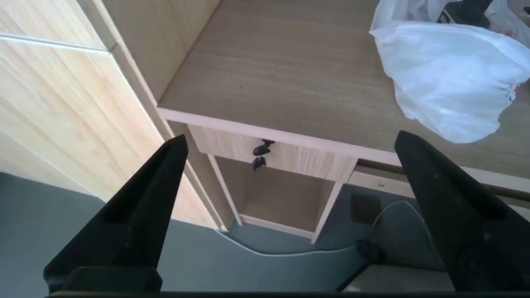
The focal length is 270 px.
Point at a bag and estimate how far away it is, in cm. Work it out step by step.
Pixel: (457, 65)
Edges: (449, 24), (449, 140)
Apparent size = 140 - 24 = 116 px
Actual size ≈ 13.9 cm
Depth = focal length × actual size / apparent size = 270 × 13.9 / 116 = 32.4 cm
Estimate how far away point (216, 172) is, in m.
0.66
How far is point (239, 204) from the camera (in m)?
0.92
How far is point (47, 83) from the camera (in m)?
0.41
